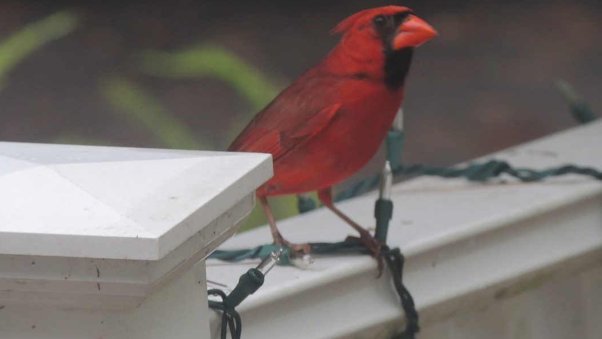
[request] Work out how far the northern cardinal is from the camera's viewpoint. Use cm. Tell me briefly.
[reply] The camera sees the northern cardinal at a depth of 68 centimetres.
